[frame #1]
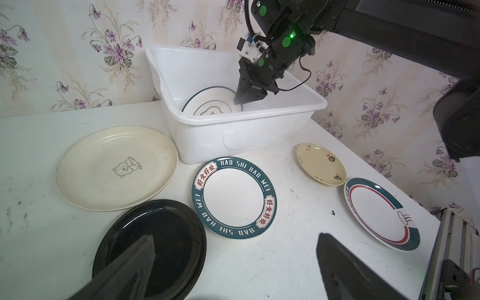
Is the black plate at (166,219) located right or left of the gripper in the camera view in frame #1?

left

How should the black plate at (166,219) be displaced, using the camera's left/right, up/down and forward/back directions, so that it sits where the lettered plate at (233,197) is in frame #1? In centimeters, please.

11.6 right; 1.7 up; 6.9 forward

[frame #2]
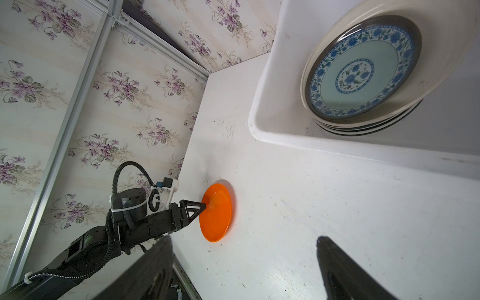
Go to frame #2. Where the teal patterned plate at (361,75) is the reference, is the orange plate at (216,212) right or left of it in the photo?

left

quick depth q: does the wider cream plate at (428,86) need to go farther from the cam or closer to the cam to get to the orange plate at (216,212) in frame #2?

farther

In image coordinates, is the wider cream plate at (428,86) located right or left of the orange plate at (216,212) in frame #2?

right

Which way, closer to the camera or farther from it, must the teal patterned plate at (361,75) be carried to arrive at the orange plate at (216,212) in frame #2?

farther

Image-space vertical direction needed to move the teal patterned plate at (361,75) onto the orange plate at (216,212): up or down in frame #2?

down

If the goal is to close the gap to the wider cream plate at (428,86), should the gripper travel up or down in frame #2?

up

